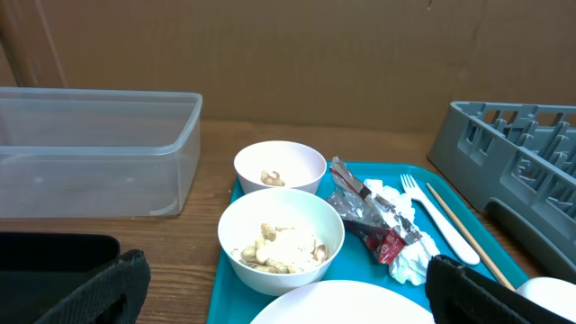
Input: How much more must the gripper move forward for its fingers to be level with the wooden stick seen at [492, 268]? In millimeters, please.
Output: approx. 152 millimeters
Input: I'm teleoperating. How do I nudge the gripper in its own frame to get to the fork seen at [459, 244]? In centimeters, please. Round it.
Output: right: 19 centimeters, down: 15 centimeters, forward: 18 centimeters
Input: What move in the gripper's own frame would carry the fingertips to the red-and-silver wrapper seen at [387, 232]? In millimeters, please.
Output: right: 95 millimeters, down: 111 millimeters, forward: 152 millimeters
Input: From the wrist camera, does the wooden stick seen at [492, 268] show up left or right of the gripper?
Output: right
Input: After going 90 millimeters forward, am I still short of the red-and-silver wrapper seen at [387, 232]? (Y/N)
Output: Y
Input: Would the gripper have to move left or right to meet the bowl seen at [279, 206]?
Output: left
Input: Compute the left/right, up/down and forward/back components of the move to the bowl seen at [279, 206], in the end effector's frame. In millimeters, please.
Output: left: 10 millimeters, down: 116 millimeters, forward: 202 millimeters
